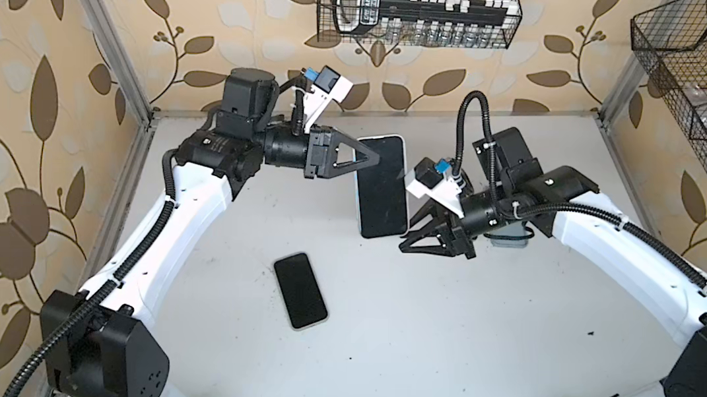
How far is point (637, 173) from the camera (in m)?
1.153
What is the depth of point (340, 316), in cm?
89.6
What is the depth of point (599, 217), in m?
0.531
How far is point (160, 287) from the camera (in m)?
0.473
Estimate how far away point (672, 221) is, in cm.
102.9
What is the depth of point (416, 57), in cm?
113.4
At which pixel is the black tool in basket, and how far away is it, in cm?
(360, 3), 84.8 cm
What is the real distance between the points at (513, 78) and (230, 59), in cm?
67.9
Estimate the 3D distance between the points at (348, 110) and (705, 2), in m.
0.779
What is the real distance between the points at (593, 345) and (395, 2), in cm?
70.7
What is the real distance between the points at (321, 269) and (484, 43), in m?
0.528
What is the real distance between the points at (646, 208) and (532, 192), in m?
0.699
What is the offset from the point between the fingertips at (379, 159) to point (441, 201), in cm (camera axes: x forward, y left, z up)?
-0.9, -8.4, -5.7
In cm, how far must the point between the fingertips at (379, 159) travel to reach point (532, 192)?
20.2
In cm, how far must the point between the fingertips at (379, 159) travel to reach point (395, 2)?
33.2
